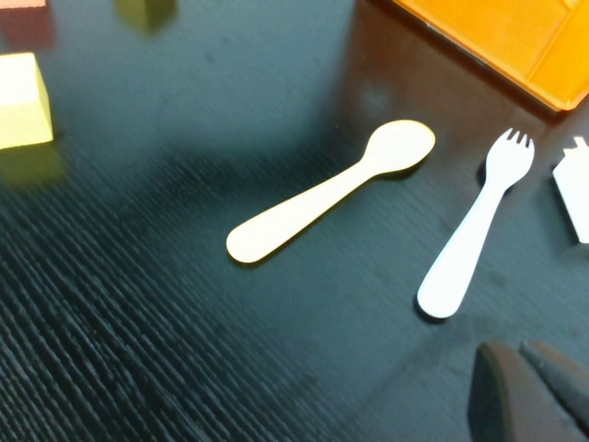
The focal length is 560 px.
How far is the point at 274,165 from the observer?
0.34 m

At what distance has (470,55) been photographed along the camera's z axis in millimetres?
423

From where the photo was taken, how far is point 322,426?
10.35 inches

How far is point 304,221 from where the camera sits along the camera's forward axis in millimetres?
318

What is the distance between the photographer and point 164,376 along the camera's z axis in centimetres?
26.5

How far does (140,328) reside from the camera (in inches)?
10.85

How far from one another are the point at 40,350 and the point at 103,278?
45 mm

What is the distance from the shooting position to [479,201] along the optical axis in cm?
34.3

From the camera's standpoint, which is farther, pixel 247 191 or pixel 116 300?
pixel 247 191

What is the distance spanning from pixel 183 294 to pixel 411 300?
0.402 feet

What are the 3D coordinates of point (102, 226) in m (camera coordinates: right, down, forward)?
(-0.102, -0.004, 0.302)

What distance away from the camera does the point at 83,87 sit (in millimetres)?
351

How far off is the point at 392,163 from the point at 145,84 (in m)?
0.17

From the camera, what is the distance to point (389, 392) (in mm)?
276

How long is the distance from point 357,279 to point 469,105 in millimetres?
169

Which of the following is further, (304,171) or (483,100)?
(483,100)

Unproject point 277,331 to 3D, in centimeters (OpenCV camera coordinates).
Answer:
(-0.8, 5.0, 28.5)

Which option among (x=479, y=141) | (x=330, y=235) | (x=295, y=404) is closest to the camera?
(x=295, y=404)

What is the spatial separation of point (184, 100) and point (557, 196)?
0.25 m

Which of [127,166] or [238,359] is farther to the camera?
[127,166]

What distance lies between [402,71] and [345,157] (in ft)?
0.32

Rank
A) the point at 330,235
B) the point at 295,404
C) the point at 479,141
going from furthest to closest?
1. the point at 479,141
2. the point at 330,235
3. the point at 295,404

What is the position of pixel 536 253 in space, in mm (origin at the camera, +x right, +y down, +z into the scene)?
(144, 12, 334)
